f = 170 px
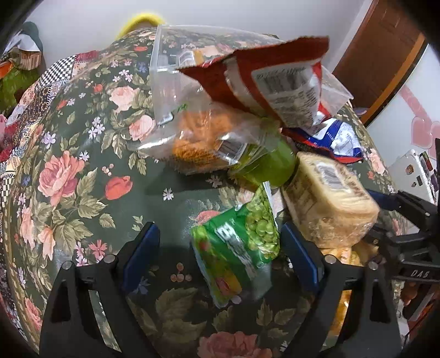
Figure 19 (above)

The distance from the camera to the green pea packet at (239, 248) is 9.6 cm.
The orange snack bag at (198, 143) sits 10.3 cm from the camera.
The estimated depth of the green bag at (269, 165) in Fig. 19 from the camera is 11.9 cm.
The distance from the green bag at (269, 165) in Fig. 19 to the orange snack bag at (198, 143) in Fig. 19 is 5.3 cm.
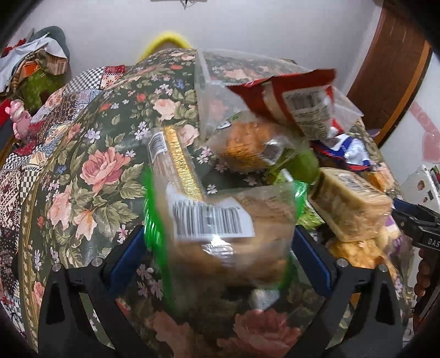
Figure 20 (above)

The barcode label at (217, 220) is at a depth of 8.6 cm.
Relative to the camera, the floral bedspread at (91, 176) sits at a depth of 15.0 cm.
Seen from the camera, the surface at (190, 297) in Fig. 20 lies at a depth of 8.8 cm.
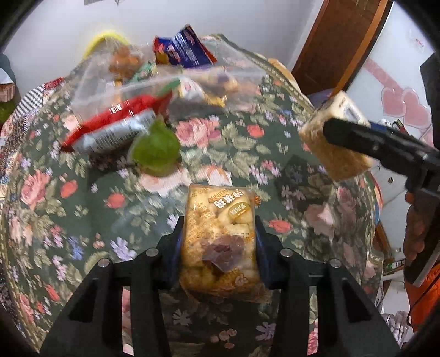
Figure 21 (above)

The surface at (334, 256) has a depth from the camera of 13.1 cm.
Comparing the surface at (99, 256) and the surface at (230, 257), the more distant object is the surface at (99, 256).
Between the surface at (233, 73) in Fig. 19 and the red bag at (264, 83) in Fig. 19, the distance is 1.8 cm.
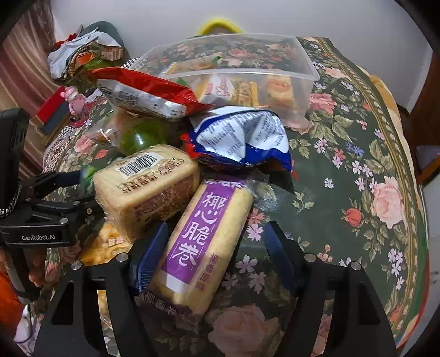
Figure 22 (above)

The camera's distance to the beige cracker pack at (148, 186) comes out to 10.2 cm.
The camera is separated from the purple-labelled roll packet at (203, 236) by 9.7 cm.
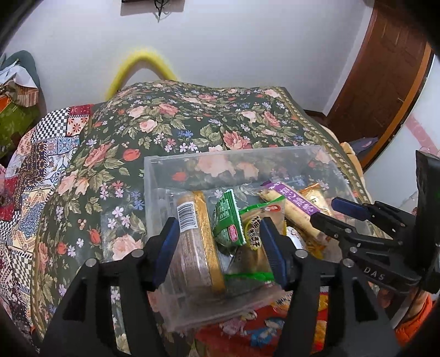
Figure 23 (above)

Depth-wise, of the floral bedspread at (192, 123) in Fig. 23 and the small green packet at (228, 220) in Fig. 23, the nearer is the small green packet.
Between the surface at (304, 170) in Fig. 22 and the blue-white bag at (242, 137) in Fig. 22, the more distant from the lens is the surface at (304, 170) in Fig. 22.
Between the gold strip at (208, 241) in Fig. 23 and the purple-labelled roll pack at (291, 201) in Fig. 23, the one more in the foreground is the gold strip.
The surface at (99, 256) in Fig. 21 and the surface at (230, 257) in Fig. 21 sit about 12.3 cm from each other.
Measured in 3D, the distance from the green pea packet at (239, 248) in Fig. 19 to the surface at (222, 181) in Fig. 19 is 6.1 cm.
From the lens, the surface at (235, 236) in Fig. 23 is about 14.5 cm away.
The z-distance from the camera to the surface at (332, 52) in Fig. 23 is 113.2 cm.
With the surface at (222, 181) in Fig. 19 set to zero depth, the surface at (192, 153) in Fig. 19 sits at -3.9 cm.
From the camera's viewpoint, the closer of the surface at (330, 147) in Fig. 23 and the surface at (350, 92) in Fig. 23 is the surface at (330, 147) in Fig. 23.
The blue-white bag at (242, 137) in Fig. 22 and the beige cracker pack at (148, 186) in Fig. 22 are 7.2 cm apart.
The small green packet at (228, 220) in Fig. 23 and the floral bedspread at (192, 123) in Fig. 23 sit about 21.2 cm from each other.
